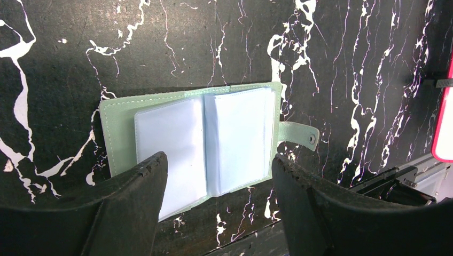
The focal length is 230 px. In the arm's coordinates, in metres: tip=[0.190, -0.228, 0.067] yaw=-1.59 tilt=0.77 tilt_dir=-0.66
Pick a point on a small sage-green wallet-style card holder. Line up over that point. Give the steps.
Small sage-green wallet-style card holder: at (216, 128)
Going straight down, the gripper lands at: (192, 139)
Gap right in the picture ~ 0.021 m
Gap up in the picture ~ 0.006 m
Picture right, in the arm's axes = (cos(yaw), sin(yaw)) = (cos(-1.59), sin(-1.59)) = (-0.019, -1.000)
Picture up, in the arm's axes = (-sin(yaw), cos(yaw)) = (1.000, -0.019)
Move = gap right * picture right + gap up * picture up = 0.021 * (-0.019, -1.000) + 0.006 * (1.000, -0.019) = (0.006, -0.021) m
New position = tip + move = (0.190, -0.228) + (0.006, -0.021) = (0.196, -0.249) m
Distance to move = sqrt(0.006**2 + (-0.021)**2) = 0.022 m
Lined up already (within 0.02 m)? 0.022 >= 0.02, so no
